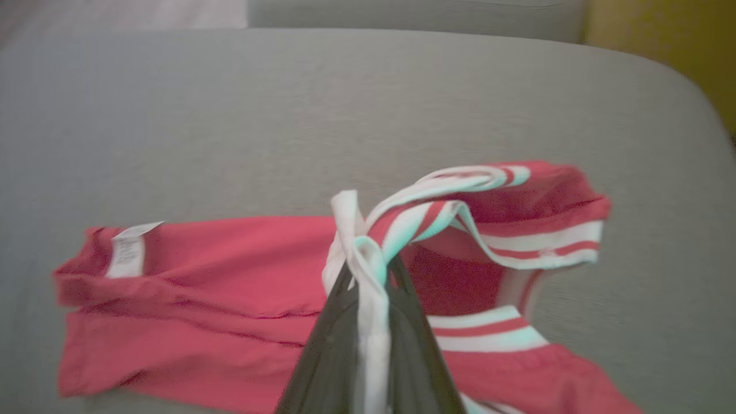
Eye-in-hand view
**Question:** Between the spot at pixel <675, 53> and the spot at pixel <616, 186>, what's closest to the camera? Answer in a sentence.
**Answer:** The closer one is the spot at pixel <616, 186>.

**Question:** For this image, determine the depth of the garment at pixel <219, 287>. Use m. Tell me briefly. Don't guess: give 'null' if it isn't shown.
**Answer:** Maybe 0.226 m.

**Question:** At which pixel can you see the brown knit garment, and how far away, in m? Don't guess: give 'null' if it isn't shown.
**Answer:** null

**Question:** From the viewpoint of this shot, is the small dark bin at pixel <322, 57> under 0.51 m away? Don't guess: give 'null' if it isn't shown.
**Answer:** null

